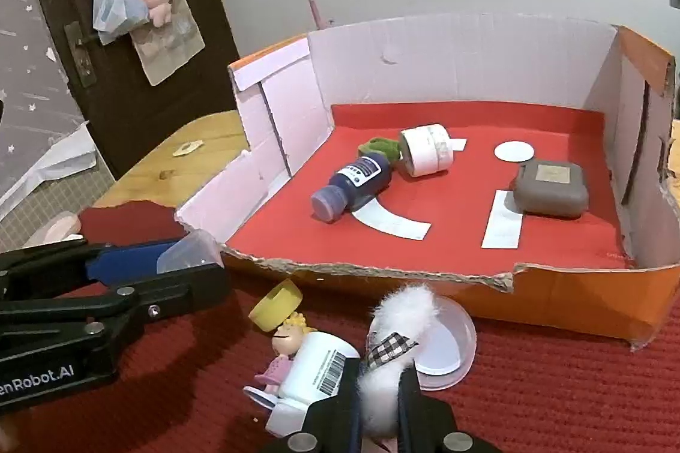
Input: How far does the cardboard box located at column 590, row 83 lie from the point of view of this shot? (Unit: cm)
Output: ~23.0cm
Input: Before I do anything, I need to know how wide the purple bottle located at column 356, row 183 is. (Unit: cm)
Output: ~2.7cm
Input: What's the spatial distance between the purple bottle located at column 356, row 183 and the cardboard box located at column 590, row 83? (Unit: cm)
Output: ~20.6cm
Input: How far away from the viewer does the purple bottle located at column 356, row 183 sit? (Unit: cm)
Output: ~23.7cm
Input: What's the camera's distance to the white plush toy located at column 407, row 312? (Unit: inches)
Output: ~4.8in
